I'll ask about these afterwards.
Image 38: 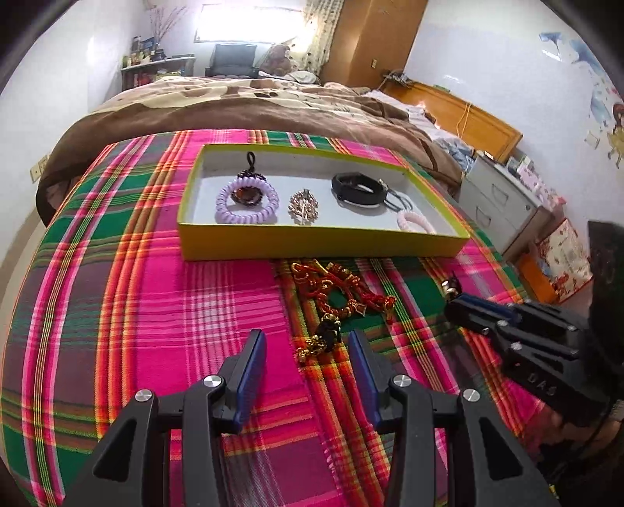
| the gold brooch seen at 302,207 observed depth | 0.222 meters |
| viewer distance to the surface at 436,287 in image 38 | 0.202 meters |
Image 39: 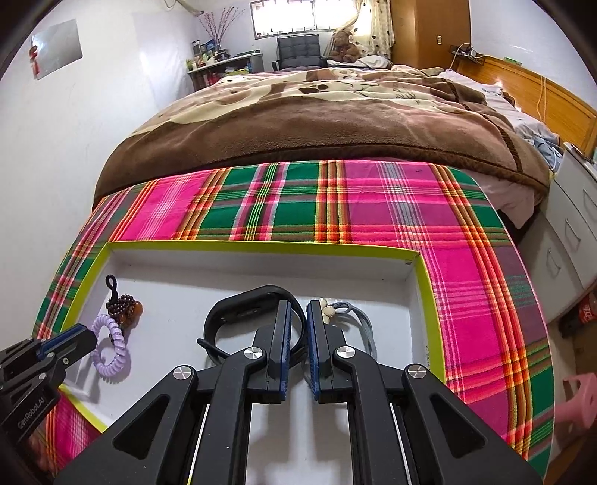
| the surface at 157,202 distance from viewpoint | 0.263 meters |
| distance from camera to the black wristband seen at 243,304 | 0.138 meters |
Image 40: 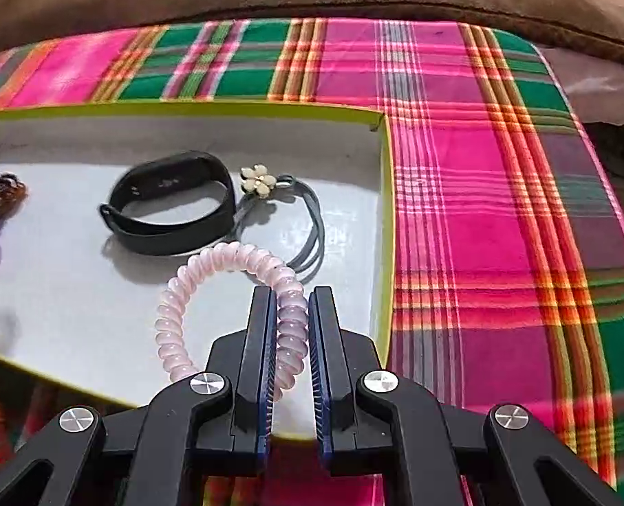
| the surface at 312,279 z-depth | 0.181 meters |
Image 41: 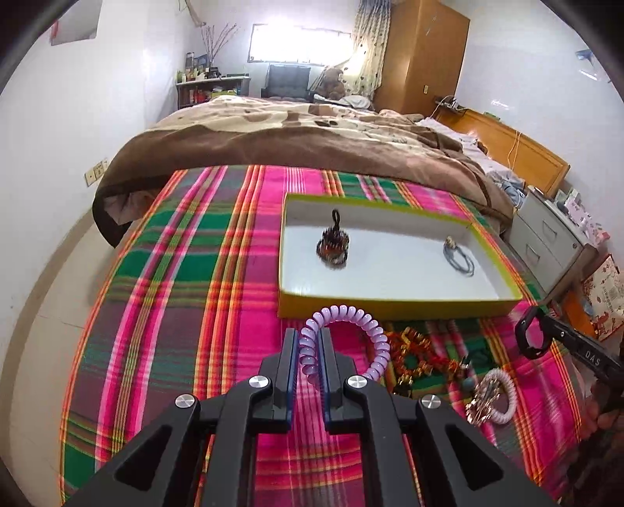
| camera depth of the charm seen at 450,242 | 0.281 meters |
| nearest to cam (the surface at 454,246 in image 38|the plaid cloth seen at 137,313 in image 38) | the plaid cloth seen at 137,313 in image 38 |
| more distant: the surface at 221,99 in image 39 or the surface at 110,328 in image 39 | the surface at 221,99 in image 39 |
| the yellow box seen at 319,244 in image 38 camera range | 0.175 meters |
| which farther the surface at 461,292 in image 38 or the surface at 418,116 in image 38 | the surface at 418,116 in image 38 |
